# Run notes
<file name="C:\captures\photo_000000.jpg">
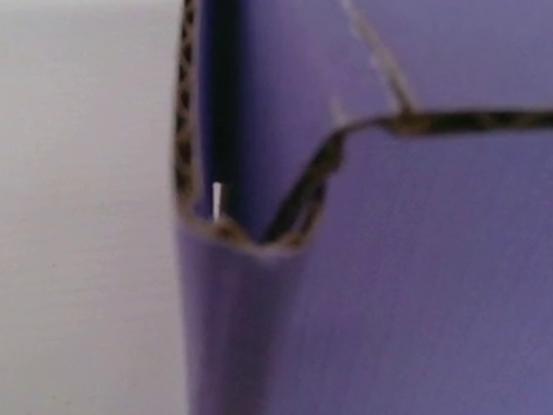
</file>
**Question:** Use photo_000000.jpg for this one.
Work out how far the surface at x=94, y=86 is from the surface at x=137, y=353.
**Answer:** about 92 mm

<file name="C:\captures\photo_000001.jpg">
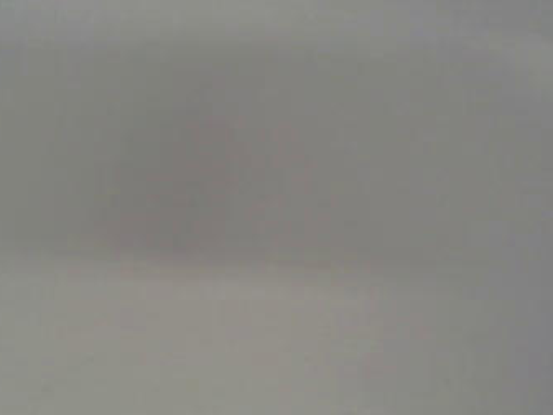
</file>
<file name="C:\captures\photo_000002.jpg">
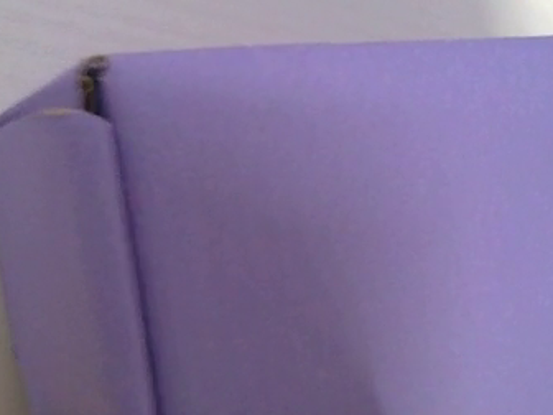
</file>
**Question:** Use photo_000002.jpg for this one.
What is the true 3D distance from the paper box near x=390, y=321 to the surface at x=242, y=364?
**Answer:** about 29 mm

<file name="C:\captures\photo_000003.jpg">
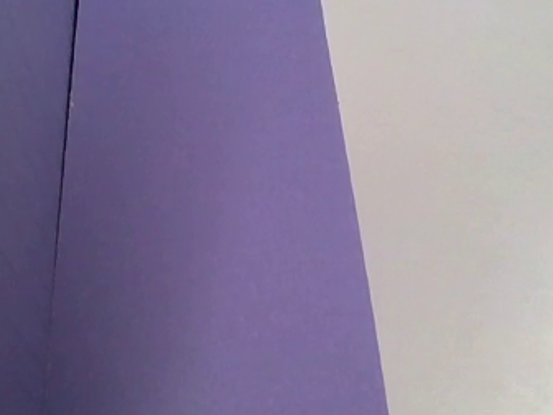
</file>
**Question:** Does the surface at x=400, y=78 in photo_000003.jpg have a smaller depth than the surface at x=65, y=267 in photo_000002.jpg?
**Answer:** no

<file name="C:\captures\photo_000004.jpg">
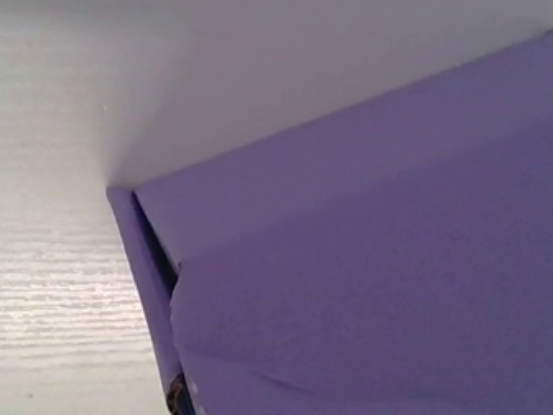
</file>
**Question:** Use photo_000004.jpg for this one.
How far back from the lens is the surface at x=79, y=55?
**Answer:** about 170 mm

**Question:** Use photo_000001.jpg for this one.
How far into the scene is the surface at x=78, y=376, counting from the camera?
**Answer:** about 241 mm

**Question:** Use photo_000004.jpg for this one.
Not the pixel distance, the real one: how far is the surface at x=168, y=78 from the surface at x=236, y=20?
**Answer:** about 25 mm

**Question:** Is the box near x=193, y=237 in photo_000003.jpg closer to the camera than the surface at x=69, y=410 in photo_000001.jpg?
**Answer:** yes

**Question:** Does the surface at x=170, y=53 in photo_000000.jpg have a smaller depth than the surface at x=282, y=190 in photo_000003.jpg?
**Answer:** no

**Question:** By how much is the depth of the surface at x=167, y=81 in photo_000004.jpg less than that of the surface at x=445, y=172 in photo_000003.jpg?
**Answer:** 37 mm

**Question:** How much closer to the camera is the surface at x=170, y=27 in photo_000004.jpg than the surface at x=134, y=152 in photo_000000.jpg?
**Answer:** 33 mm

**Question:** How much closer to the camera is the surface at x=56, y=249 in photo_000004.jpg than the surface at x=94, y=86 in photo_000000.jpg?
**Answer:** 35 mm

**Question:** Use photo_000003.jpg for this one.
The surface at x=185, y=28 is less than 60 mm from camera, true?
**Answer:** no

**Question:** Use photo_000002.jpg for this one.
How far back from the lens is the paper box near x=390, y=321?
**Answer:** about 100 mm

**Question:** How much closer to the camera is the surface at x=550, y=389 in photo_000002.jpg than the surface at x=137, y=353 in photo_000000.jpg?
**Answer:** 57 mm

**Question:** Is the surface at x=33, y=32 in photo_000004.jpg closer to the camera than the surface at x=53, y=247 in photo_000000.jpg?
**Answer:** yes

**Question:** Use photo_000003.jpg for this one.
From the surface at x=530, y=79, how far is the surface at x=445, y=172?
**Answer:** about 46 mm

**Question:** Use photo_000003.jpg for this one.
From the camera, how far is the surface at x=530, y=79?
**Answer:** about 228 mm

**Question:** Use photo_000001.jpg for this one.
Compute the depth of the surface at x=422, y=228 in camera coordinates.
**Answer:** about 267 mm

